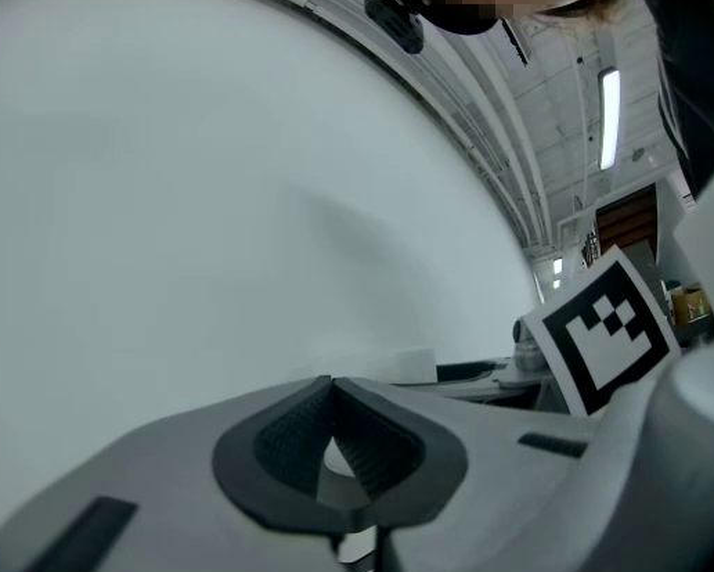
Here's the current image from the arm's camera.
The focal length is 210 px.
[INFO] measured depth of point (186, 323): 11.7 centimetres.
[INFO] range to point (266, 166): 19.1 centimetres.
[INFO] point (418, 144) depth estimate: 58.6 centimetres.
